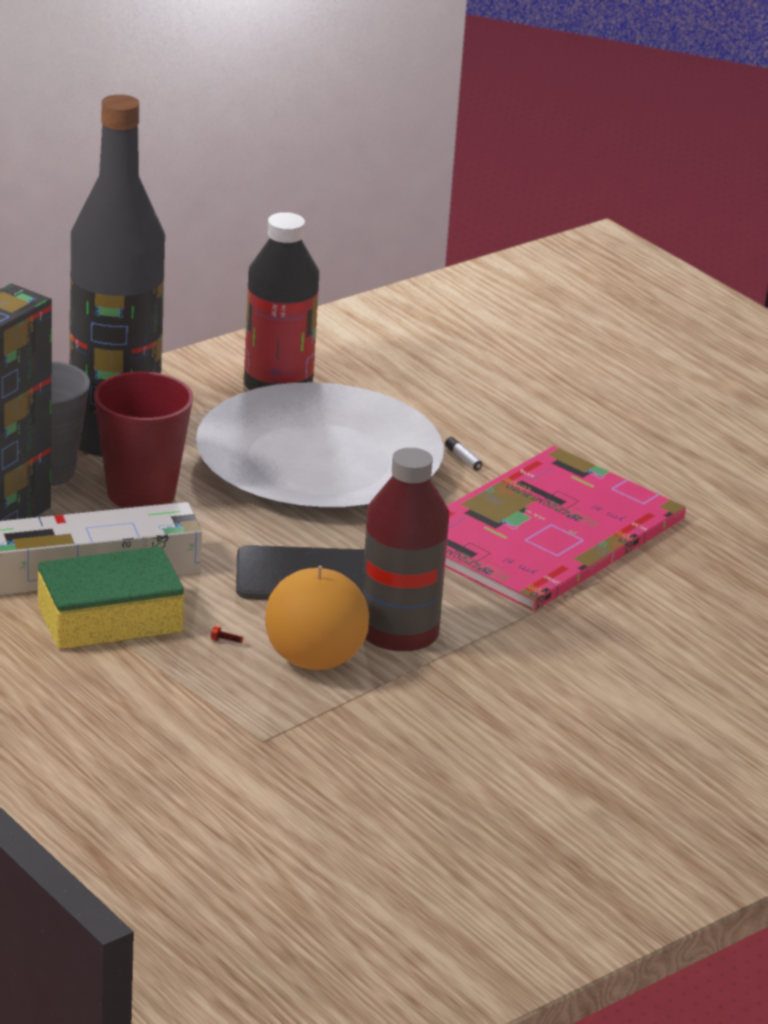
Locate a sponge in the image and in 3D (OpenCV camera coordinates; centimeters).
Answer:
(110, 597), at (-20.3, 6.3, 225.9)

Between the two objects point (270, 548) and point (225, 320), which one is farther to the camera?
point (225, 320)

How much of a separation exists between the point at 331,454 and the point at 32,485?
26.7 cm

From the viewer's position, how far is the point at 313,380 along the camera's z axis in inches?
103.92

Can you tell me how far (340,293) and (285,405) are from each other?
1.878 feet

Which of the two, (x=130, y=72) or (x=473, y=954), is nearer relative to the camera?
(x=473, y=954)

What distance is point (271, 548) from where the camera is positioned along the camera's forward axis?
239.2 cm

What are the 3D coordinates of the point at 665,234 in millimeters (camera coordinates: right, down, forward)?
(457, -451, 4955)

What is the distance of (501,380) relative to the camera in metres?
2.671

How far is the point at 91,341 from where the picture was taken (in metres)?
2.461

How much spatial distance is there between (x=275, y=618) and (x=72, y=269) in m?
0.386

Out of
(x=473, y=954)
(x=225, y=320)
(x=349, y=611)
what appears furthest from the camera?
(x=225, y=320)

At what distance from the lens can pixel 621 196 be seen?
199.58 inches

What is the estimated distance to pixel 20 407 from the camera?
235.4 centimetres

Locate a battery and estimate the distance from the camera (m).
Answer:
(463, 453), 2.539 m

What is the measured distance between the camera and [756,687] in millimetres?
2284

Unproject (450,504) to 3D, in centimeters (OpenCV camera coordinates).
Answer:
(5.4, -0.6, 246.2)

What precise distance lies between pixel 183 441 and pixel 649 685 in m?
0.430

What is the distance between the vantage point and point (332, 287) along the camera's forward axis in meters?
3.126
